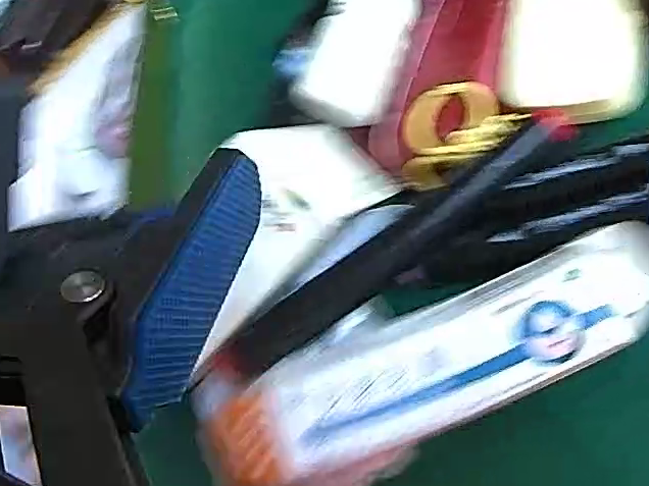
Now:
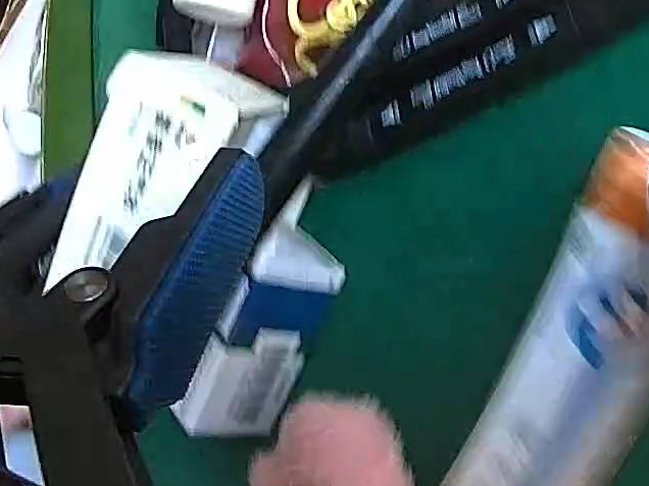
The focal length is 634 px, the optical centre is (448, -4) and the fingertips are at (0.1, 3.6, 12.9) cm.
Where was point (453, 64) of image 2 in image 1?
[573, 205]
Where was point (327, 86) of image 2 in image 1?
[445, 200]
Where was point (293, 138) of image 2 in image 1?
[399, 237]
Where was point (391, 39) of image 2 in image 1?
[515, 171]
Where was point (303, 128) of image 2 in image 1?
[412, 231]
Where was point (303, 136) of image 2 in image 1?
[410, 237]
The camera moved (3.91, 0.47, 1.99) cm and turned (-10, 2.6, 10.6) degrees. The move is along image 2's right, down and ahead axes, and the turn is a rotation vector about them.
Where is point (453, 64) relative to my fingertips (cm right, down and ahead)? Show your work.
In image 1: (573, 205)
Lens distortion: too large to triangulate
Depth by eye ≈ 18.7 cm
Right of the camera = (x − centre x) × depth / focal length = (453 − 448) × 18.7 / 634 = 0.1 cm
Down from the camera = (y − centre y) × depth / focal length = (64 − (-4)) × 18.7 / 634 = 2.0 cm
From the fingertips = (right, down, depth) − fingertips = (0.1, 2.0, 18.7) − (0.1, 3.6, 12.9) = (0.0, -1.6, 5.8) cm
Between the fingers? no
